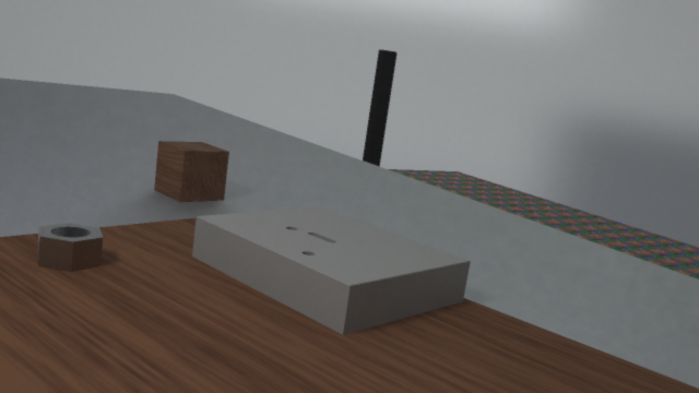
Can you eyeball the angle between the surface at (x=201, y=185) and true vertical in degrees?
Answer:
about 0°
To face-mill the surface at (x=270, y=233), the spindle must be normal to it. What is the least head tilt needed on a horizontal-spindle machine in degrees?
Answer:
about 90°
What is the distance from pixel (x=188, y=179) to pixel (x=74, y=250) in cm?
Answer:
about 24.1 cm
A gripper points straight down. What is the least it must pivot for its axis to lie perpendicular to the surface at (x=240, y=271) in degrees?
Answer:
about 90°
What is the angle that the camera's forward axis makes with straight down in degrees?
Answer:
about 79°
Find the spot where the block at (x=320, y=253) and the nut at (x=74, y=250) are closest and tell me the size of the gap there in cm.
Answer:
about 6.6 cm
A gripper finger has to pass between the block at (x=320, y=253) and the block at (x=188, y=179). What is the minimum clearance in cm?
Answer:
about 15.2 cm
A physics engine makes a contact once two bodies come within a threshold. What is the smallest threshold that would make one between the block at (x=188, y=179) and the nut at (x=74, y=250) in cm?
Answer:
about 19.8 cm
